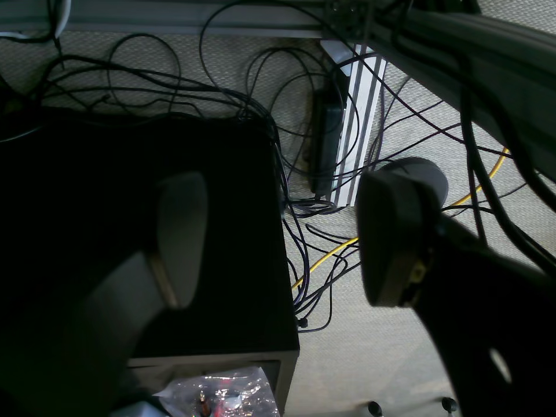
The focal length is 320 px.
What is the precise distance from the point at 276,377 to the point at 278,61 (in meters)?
0.513

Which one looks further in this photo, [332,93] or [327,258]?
[327,258]

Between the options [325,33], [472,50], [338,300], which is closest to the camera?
[472,50]

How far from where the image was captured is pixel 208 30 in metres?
0.516

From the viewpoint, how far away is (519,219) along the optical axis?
0.880 meters

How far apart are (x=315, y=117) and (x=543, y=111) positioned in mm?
465

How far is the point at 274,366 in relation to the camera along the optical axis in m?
0.271

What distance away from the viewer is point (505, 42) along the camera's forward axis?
216mm

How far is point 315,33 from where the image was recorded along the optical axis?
51.6cm

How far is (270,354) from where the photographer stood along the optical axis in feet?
0.849

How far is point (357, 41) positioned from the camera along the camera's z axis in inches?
19.64

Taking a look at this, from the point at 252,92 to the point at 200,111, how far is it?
0.109 metres

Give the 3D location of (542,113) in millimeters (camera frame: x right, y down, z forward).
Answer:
(159, -57, 182)

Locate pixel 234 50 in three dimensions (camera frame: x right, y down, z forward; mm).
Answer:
(-76, -280, 564)

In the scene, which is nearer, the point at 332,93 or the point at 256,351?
the point at 256,351

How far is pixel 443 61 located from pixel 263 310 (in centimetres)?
26.8

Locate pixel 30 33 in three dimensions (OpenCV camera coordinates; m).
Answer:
(-0.400, -0.283, 0.520)

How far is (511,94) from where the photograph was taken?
0.671 ft

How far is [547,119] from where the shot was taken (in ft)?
0.586

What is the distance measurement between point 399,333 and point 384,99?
0.959 meters

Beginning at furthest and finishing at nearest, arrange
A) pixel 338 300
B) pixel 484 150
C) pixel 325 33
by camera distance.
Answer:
pixel 338 300 > pixel 484 150 > pixel 325 33

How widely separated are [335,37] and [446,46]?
0.294m

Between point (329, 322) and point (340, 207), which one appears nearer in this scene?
point (340, 207)
